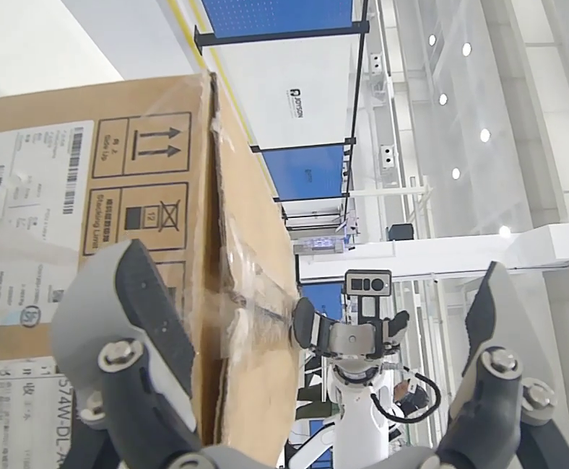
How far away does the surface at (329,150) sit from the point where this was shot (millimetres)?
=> I'd say 3743 mm.
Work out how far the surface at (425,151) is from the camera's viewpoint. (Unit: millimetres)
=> That's 6375 mm.
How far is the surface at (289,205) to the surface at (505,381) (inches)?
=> 197.4 in
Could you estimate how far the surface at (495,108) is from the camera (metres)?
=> Maybe 5.452 m.
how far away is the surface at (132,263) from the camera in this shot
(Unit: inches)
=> 3.7 in, roughly.
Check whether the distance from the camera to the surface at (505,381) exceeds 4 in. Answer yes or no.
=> no
